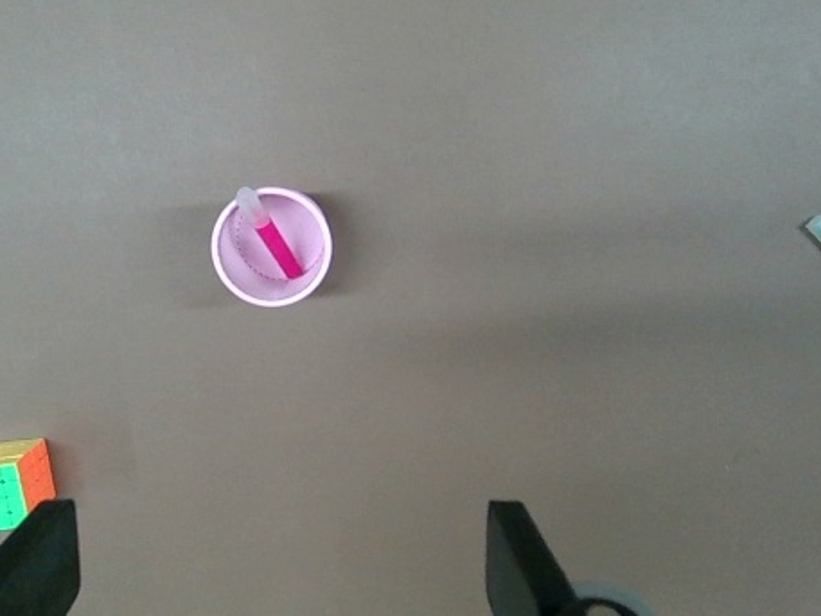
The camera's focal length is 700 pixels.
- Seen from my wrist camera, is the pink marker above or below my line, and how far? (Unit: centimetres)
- 8.0 cm up
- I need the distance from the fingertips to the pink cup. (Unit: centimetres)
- Approximately 44.4 cm
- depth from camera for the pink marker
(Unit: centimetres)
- Approximately 52.4 cm
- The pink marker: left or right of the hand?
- Left
